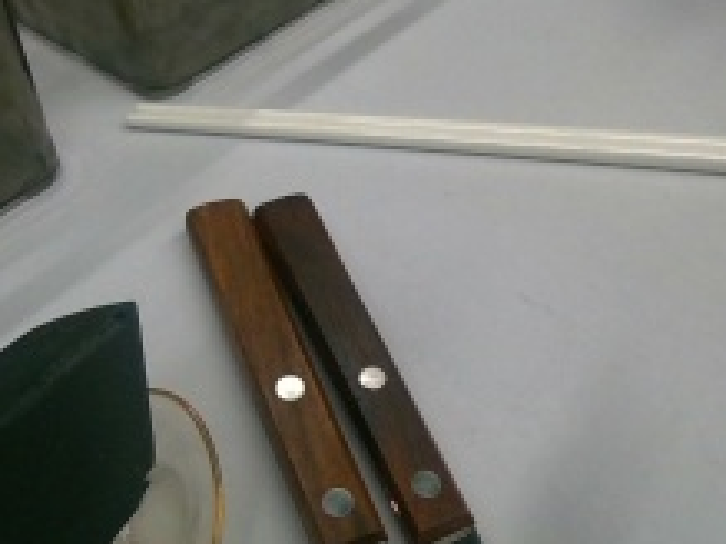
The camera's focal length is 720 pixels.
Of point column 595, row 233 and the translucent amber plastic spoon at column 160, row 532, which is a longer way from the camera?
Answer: Point column 595, row 233
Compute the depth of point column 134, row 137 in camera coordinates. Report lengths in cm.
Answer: 22.4 cm
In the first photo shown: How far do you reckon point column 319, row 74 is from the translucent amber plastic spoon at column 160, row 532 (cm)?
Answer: 16.0 cm
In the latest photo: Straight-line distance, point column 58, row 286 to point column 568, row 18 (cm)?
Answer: 21.3 cm
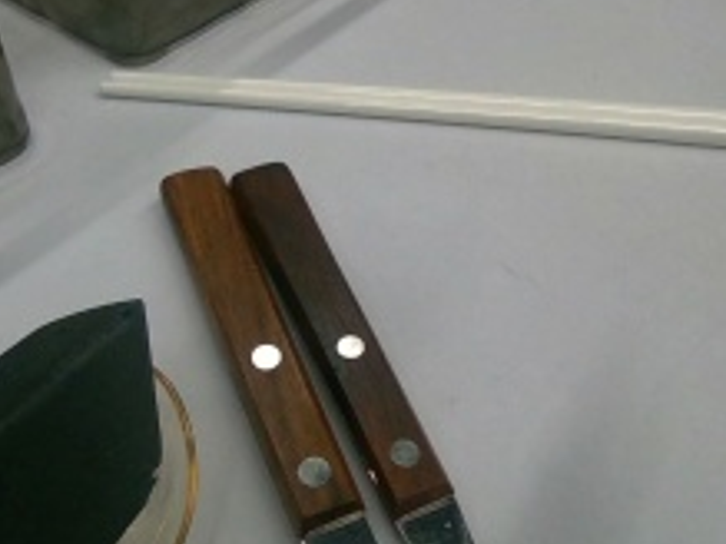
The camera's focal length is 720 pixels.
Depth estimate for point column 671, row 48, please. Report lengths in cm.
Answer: 25.9 cm
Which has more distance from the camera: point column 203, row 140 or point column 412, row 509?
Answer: Point column 203, row 140
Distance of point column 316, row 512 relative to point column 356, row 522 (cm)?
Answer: 0.8 cm
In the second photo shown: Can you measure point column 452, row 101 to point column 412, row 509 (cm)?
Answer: 13.5 cm
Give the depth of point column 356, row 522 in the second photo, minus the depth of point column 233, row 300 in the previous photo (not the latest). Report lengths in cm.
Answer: -3.6 cm
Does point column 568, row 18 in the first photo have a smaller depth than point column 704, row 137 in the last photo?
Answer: No
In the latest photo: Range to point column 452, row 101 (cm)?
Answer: 22.6 cm
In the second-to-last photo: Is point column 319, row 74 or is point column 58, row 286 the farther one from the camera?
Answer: Point column 319, row 74
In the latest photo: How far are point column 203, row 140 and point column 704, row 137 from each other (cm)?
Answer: 15.6 cm
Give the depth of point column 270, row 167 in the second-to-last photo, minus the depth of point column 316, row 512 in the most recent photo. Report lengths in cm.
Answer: 8.5 cm
